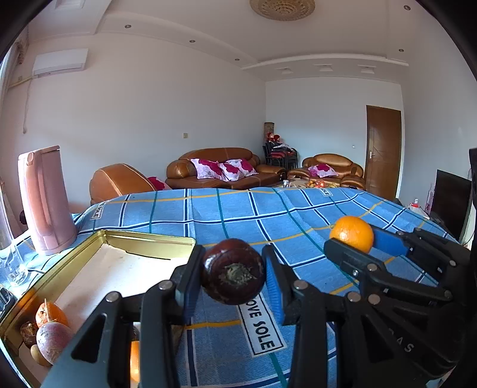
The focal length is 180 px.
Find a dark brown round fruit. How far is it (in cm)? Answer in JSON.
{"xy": [234, 268], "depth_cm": 9.4}
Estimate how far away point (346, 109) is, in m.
3.10
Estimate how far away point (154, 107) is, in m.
2.23
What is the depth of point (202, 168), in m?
2.47
